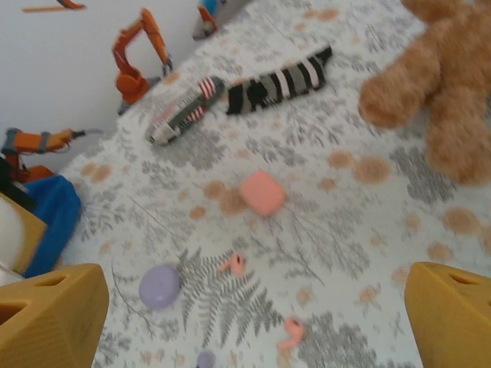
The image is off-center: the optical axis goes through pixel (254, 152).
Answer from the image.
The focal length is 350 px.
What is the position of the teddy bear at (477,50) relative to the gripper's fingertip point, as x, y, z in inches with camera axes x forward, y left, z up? 11.0, -9.4, 5.7
